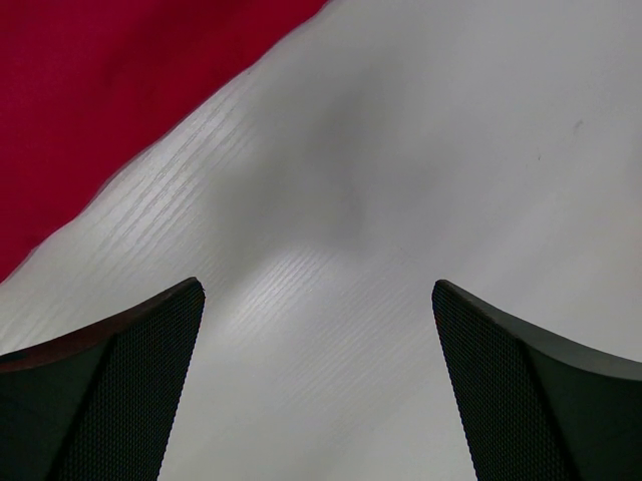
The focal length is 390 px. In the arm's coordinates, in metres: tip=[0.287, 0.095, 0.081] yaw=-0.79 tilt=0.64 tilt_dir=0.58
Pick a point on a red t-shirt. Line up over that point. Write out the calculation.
Red t-shirt: pixel (111, 90)
Where the gripper would land: (299, 242)
Error right in the picture ≈ -0.085 m
Error up in the picture ≈ 0.076 m
Picture right, in the arm's axes = (cos(yaw), sin(yaw)) = (cos(-0.79), sin(-0.79)) = (0.704, -0.710)
Picture up, in the arm's axes = (-sin(yaw), cos(yaw)) = (0.710, 0.704)
Move = error right × picture right + error up × picture up = -0.085 × (0.704, -0.710) + 0.076 × (0.710, 0.704) = (-0.006, 0.114) m
Target = tip + move = (0.287, 0.095) + (-0.006, 0.114) = (0.281, 0.209) m
Length of the move = √((-0.006)² + 0.114²) = 0.114 m
Already lined up (within 0.02 m)? 0.114 ≥ 0.02, so no
